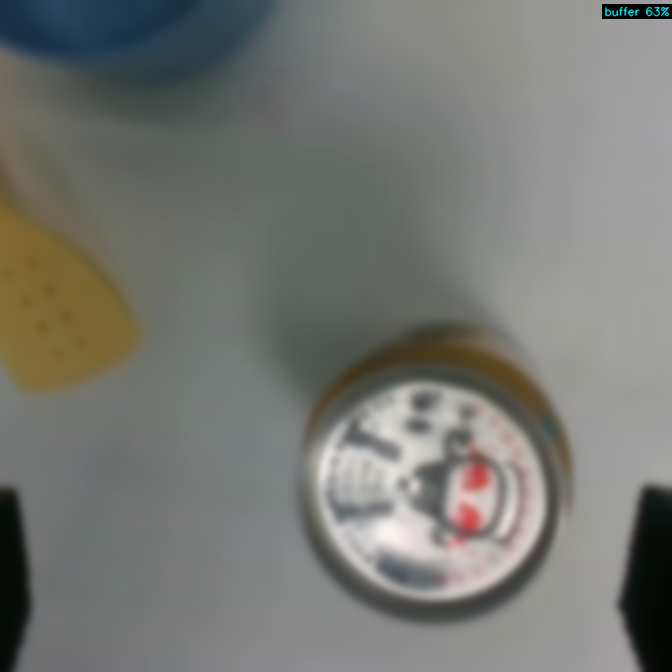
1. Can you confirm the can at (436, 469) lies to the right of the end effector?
Yes.
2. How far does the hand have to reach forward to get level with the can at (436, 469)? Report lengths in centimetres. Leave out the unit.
6.3
